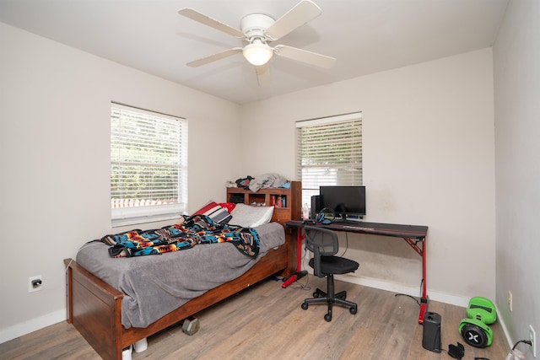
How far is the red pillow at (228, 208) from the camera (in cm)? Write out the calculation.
Opposite edges: (219, 203), (231, 211)
Real span ≈ 21.7 cm
Span in the image = √((231 − 219)² + (211 − 203)²) = 14 px
Focal length ≈ 270 px
Distance from the camera = focal length × real span / span in the image = 270 × 21.7 / 14 = 418.5 cm
